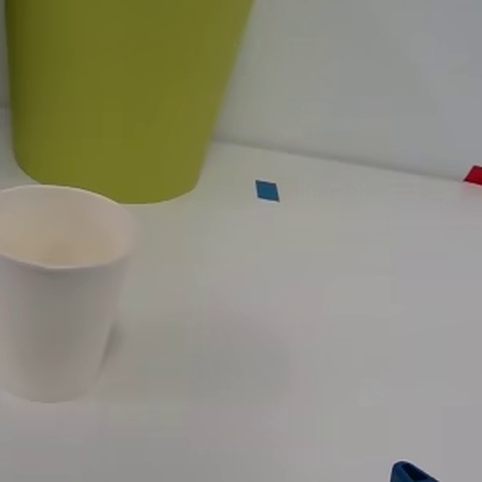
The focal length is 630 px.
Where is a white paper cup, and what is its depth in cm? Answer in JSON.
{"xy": [55, 277], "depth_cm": 24.7}
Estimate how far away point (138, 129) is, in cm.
44.6
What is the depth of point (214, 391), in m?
0.324
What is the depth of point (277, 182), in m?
0.565
